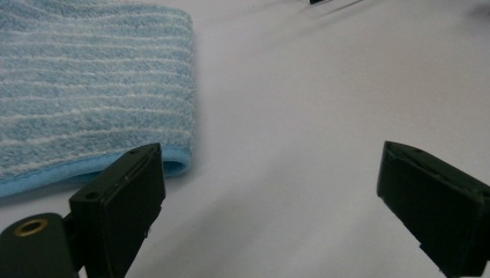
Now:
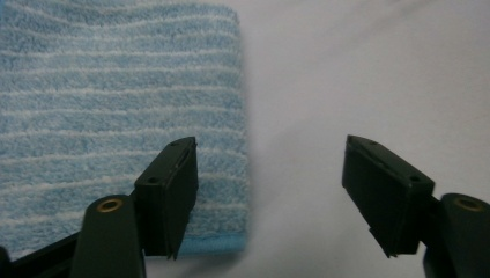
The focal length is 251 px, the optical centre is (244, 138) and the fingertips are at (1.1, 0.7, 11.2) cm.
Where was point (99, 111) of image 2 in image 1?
[71, 72]
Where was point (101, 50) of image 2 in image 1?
[74, 32]
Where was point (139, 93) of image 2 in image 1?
[106, 62]
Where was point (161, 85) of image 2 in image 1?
[125, 57]
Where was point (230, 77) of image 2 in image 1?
[182, 54]
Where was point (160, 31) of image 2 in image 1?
[126, 22]
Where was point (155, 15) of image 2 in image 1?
[122, 12]
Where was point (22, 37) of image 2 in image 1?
[4, 18]
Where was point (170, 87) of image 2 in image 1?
[133, 58]
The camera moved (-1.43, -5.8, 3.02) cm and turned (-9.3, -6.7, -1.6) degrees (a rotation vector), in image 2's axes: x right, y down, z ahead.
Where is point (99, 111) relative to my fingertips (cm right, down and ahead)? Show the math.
Match in image 1: (71, 72)
Lens distortion: small
Without the rotation = (71, 72) rotated by (9.3, 6.7, 1.6) degrees = (105, 28)
Parallax in y = 28 - 111 = -83 px
Pixels from centre = 28 - 138 = -110 px
Depth = (focal length * move down - pixels from centre * move ahead) / parallax = (251 * (-5.8) - (-110) * 3.02) / (-83) = (-1455.8 - (-332.2)) / (-83) = -1123.6 / (-83) = 13.5 cm
Right of the camera = (x - centre x) * depth / focal length = (99 - 244) * 13.5 / 251 = -7.8 cm
Down from the camera = (y - centre y) * depth / focal length = (111 - 138) * 13.5 / 251 = -1.5 cm
From the fingertips = (right, down, depth) - fingertips = (-7.8, -1.5, 13.5) - (1.1, 0.7, 11.2) = (-8.9, -2.2, 2.3) cm
Between the fingers? no
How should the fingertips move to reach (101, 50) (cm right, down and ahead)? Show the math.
Match in image 1: (74, 32)
Lens distortion: small
Without the rotation = (74, 32) rotated by (9.3, 6.7, 1.6) degrees = (105, -15)
Parallax in y = -15 - 50 = -65 px
Pixels from centre = -15 - 138 = -153 px
Depth = (focal length * move down - pixels from centre * move ahead) / parallax = (251 * (-5.8) - (-153) * 3.02) / (-65) = (-1455.8 - (-462.06)) / (-65) = -993.74 / (-65) = 15.3 cm
Right of the camera ~ -8.8 cm
Down from the camera ~ -5.5 cm
From the fingertips = (right, down, depth) - fingertips = (-8.8, -5.5, 15.3) - (1.1, 0.7, 11.2) = (-9.9, -6.2, 4.1) cm
Between the fingers? no
